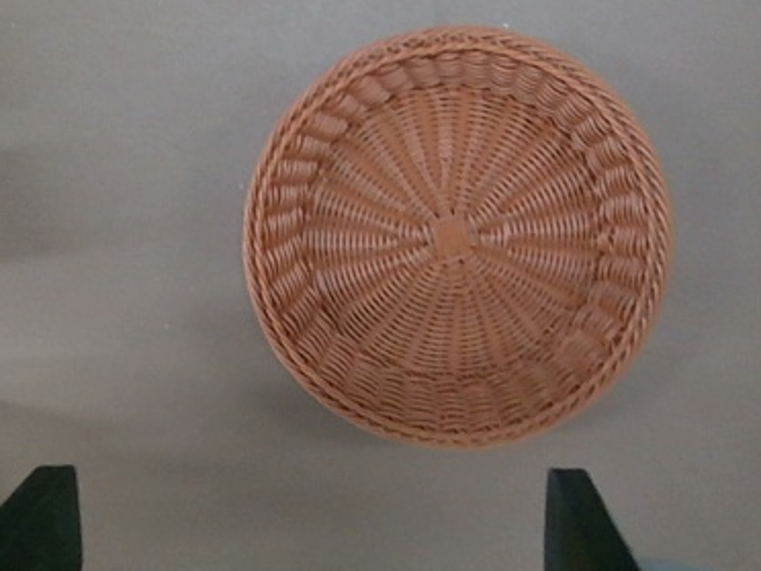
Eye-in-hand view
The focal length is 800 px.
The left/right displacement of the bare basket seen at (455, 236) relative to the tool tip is 71mm right.
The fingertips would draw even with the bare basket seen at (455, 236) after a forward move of 424mm.
